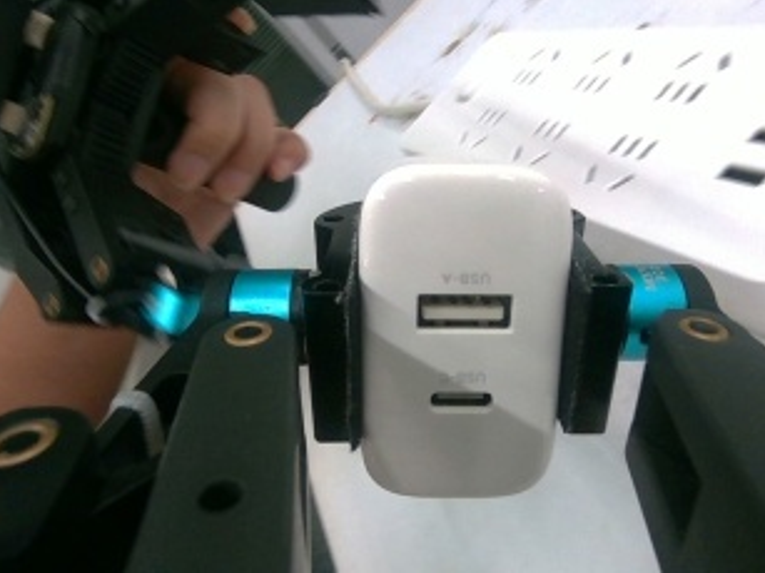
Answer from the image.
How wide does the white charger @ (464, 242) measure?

About 3.3 cm.

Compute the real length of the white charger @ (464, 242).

About 5.7 cm.

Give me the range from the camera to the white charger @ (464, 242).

About 8.7 cm.

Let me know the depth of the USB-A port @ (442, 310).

About 9.0 cm.

